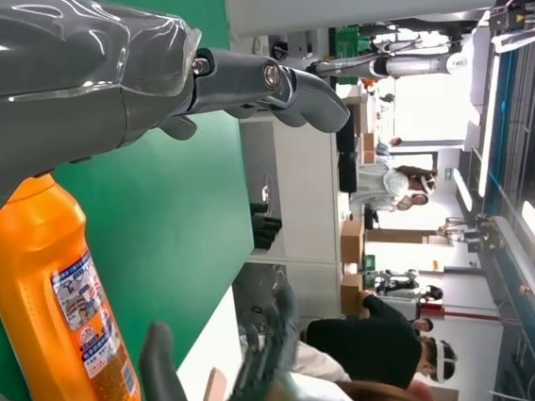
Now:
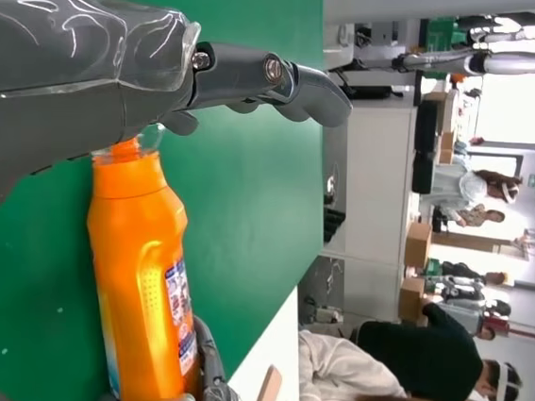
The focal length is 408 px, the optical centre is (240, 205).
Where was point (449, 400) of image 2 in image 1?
[395, 381]
